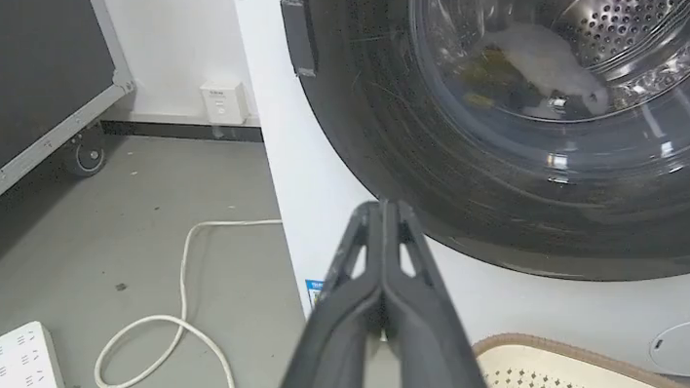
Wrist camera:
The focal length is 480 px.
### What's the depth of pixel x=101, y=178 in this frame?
116.6 cm

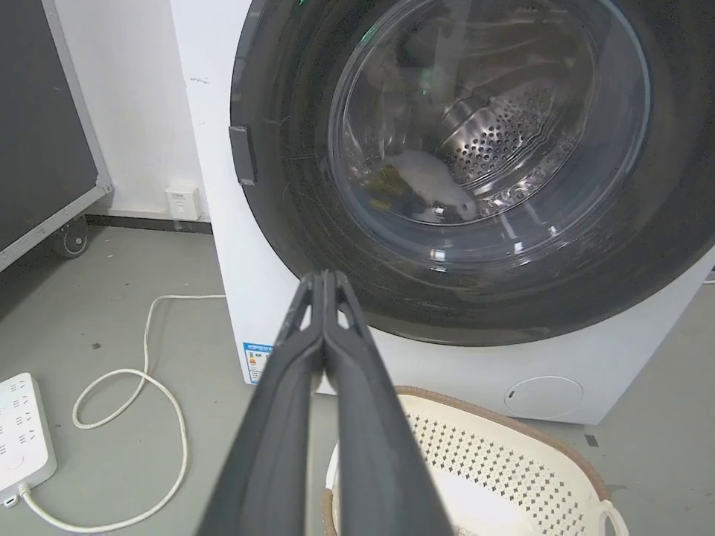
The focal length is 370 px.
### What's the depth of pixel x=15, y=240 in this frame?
75.3 cm

